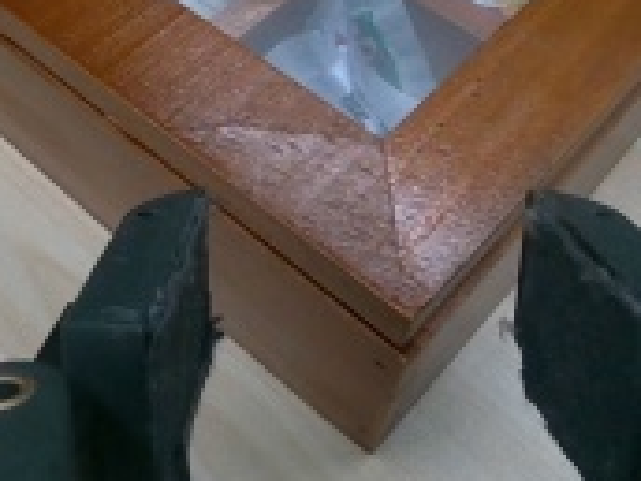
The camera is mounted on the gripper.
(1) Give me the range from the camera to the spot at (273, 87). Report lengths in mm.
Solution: The camera is separated from the spot at (273, 87) by 130 mm.
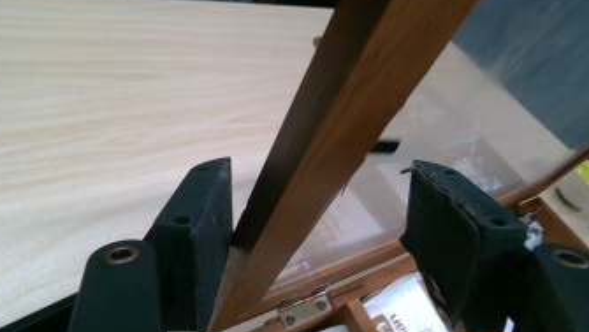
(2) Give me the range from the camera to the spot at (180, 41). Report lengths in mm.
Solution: The camera is separated from the spot at (180, 41) by 333 mm.
